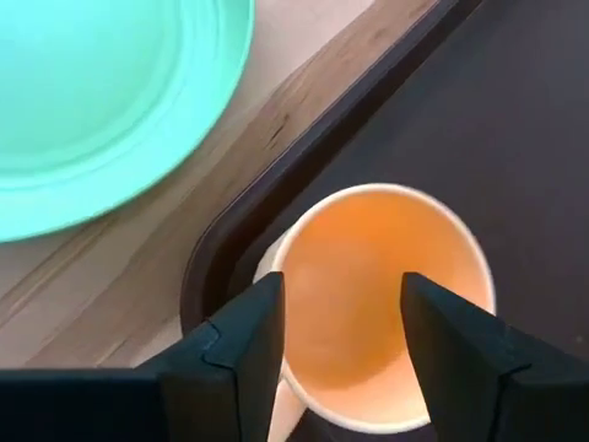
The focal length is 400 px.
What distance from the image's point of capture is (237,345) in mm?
68

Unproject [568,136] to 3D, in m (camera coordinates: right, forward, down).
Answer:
(0.209, 0.291, -0.064)

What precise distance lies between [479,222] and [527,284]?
0.177ft

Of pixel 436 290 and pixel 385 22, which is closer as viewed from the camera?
pixel 436 290

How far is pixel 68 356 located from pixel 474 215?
9.90 inches

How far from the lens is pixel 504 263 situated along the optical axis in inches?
10.25

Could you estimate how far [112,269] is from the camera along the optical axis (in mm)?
212

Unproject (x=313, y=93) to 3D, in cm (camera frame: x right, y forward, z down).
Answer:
(1.2, 25.3, -8.1)

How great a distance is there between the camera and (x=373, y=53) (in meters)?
0.27

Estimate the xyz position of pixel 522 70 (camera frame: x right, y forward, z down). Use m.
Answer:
(0.172, 0.291, -0.113)

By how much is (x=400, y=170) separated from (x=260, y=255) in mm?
107

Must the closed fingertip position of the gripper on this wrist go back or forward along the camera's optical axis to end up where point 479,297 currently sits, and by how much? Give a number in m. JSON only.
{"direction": "forward", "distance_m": 0.043}

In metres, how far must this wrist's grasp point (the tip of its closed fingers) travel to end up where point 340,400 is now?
0.06

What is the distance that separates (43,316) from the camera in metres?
0.20

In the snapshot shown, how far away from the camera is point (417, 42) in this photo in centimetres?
26.2

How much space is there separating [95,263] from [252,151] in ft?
0.34

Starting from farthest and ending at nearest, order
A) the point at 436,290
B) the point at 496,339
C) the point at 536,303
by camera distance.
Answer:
the point at 536,303, the point at 436,290, the point at 496,339

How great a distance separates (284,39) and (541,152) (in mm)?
202

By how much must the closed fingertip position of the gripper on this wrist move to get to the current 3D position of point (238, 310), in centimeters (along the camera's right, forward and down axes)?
(-2.7, -2.6, -0.2)

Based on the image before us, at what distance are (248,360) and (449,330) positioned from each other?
0.04 metres

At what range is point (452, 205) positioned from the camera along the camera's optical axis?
0.26m

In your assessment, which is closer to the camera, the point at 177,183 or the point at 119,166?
the point at 119,166

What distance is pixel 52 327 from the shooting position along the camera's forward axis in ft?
0.66

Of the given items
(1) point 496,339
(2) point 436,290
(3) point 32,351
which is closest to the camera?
(1) point 496,339

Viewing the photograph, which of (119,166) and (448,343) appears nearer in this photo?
(448,343)

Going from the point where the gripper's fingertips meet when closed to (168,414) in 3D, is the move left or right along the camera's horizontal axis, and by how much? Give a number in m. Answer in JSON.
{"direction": "left", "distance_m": 0.028}

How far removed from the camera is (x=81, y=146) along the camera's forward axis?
0.690 ft
